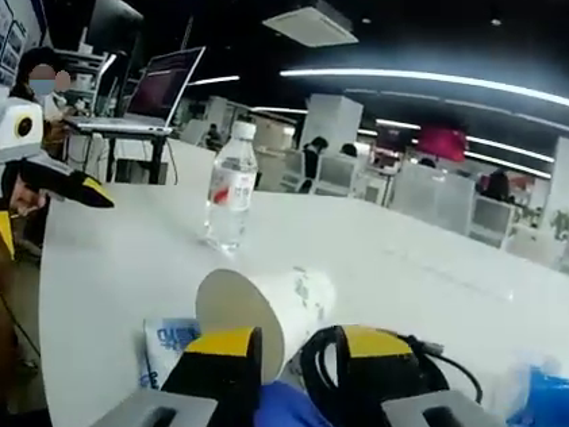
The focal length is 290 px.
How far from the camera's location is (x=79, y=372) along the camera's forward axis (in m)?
0.132

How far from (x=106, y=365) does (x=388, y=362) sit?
181 mm

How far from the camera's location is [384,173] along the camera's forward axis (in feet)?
12.690

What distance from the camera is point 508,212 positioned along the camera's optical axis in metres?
2.052

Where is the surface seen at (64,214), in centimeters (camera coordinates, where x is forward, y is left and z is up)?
(35.4, 34.8, -0.6)

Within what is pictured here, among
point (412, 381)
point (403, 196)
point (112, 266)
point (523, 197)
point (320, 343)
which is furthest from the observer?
point (523, 197)

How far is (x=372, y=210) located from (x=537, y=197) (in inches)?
212.25

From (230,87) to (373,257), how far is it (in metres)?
5.683

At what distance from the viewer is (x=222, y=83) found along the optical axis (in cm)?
533.5

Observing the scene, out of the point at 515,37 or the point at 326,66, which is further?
the point at 326,66

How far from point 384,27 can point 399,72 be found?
1077mm

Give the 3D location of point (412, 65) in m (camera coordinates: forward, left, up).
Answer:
(3.680, -1.970, 2.274)

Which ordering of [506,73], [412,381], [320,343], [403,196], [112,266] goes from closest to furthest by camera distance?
[412,381] < [320,343] < [112,266] < [403,196] < [506,73]

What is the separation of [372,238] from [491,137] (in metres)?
5.756

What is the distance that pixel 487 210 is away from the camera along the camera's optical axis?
85.57 inches

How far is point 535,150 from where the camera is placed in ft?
13.000

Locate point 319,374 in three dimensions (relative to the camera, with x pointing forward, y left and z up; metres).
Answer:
(0.172, -0.023, -0.110)

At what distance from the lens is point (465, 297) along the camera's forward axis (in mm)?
386

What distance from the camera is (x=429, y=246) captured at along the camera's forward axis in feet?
2.212

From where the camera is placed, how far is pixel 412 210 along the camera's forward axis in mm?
1450

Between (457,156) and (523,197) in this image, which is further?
(523,197)

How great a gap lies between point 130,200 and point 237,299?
453 millimetres

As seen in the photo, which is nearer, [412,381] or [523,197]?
[412,381]
